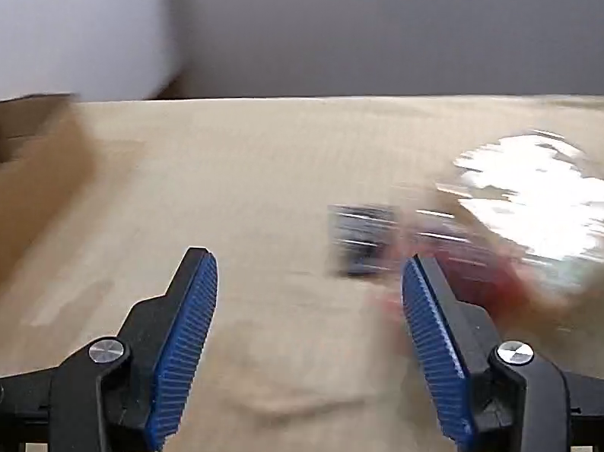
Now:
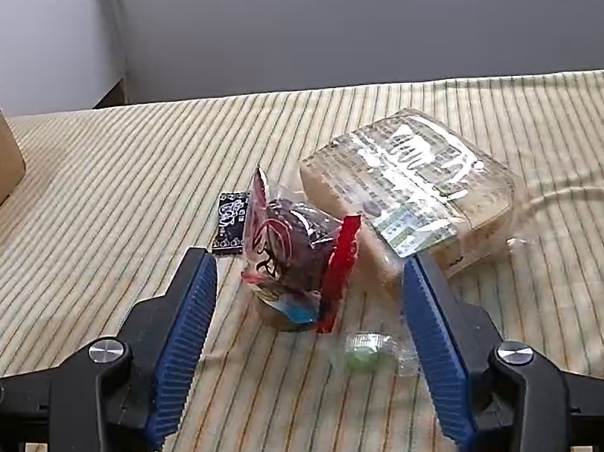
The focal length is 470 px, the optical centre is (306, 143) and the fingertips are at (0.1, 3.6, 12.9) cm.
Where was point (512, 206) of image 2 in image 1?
out of view
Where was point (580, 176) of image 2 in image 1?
out of view
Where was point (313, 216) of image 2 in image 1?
[468, 242]
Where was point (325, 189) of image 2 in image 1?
[465, 211]
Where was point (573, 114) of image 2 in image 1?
out of view
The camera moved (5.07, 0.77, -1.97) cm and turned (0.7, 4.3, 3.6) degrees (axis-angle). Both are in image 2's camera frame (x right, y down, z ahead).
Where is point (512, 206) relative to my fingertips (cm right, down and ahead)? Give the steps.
Same point in image 1: out of view, so can't triangulate
Estimated depth ≈ 19.8 cm
Right of the camera ≈ 9.4 cm
Down from the camera ≈ 2.9 cm
From the fingertips = (right, down, depth) − fingertips = (9.4, 2.9, 19.8) − (0.1, 3.6, 12.9) = (9.3, -0.7, 6.9) cm
Between the fingers? no
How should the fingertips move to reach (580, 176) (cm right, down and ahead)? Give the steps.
Same point in image 1: out of view, so can't triangulate
Estimated depth ≈ 24.6 cm
Right of the camera ≈ 16.4 cm
Down from the camera ≈ 2.0 cm
From the fingertips = (right, down, depth) − fingertips = (16.4, 2.0, 24.6) − (0.1, 3.6, 12.9) = (16.3, -1.6, 11.7) cm
Between the fingers? no
